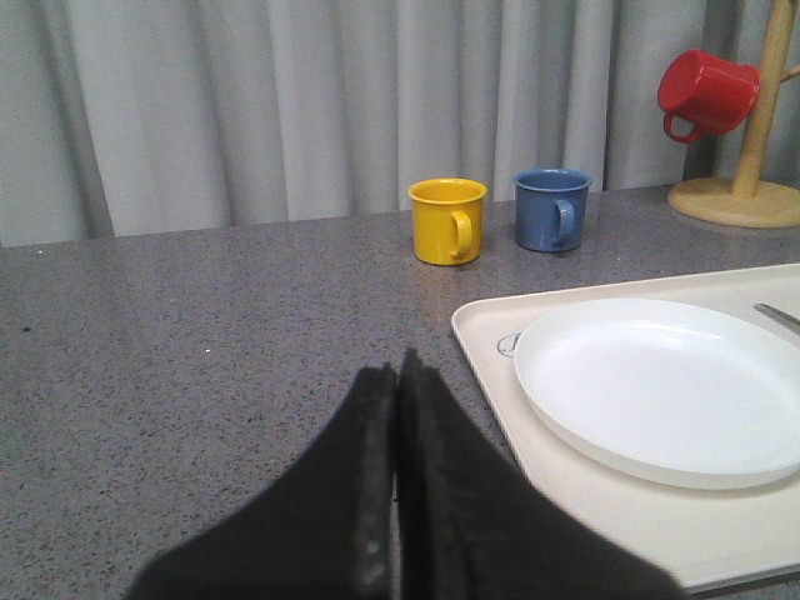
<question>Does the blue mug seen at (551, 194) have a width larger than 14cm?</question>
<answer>no</answer>
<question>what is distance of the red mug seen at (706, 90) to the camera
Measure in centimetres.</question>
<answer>61.6cm</answer>
